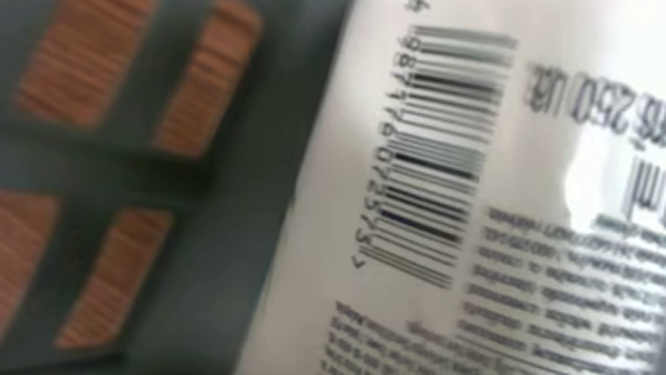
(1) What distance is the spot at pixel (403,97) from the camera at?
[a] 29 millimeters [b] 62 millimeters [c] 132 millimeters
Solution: b
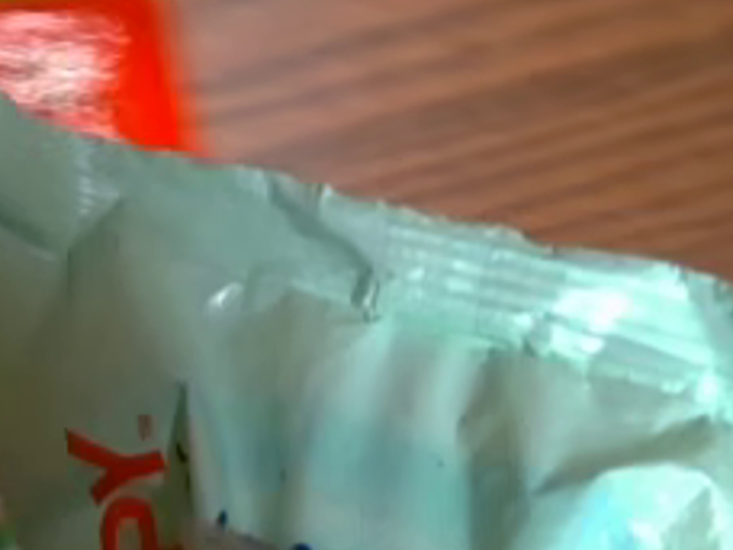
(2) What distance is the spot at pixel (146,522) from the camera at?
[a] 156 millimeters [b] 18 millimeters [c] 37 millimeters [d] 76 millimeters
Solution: d
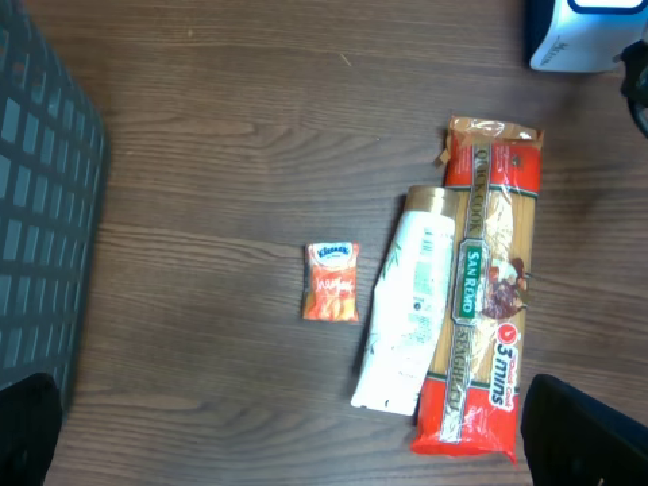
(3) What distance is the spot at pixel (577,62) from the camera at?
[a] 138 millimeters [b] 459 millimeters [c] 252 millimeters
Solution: b
